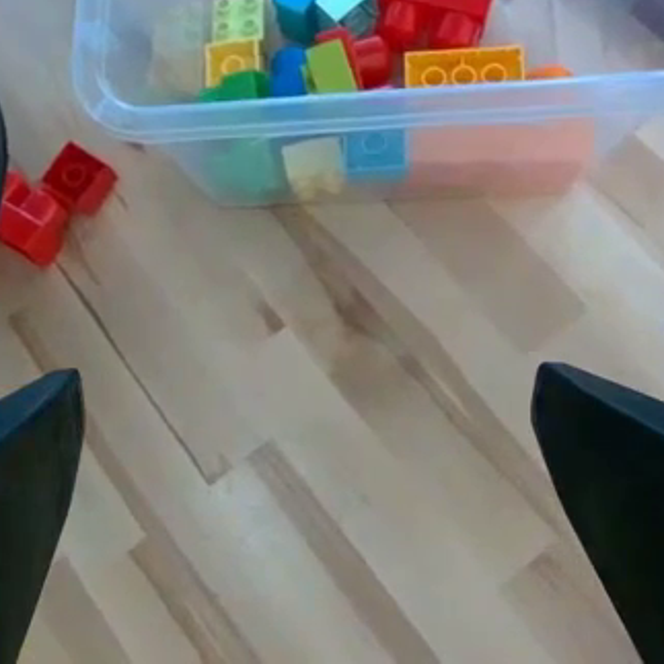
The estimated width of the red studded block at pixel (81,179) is 1.5 inches.
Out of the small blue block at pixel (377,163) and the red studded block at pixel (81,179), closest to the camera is the small blue block.
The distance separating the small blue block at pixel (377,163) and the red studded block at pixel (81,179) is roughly 7.2 inches.
